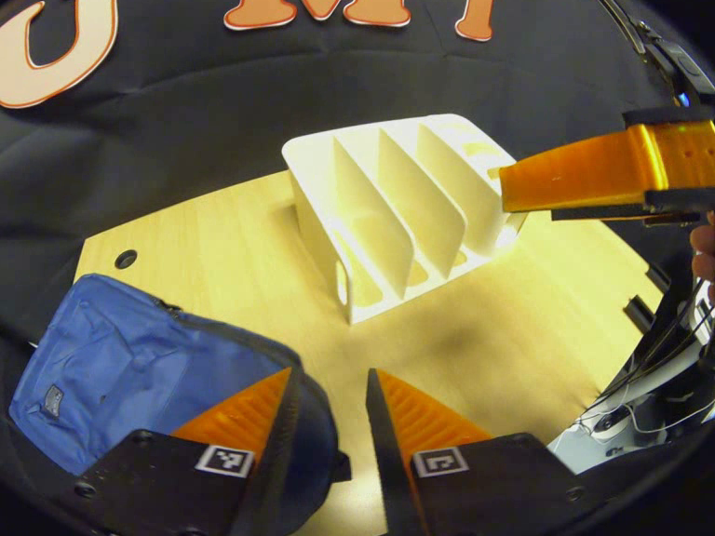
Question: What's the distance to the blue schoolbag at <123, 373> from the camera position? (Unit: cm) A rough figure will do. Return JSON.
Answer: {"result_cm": 23}

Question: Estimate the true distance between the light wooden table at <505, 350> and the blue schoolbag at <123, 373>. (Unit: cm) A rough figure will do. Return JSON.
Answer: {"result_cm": 47}

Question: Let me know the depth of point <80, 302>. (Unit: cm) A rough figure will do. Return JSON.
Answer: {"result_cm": 26}

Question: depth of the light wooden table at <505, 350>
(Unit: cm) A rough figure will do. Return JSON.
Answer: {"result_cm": 36}

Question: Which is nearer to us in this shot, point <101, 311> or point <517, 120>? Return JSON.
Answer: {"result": "point <101, 311>"}

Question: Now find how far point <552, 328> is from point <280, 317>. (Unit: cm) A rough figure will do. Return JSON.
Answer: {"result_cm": 41}

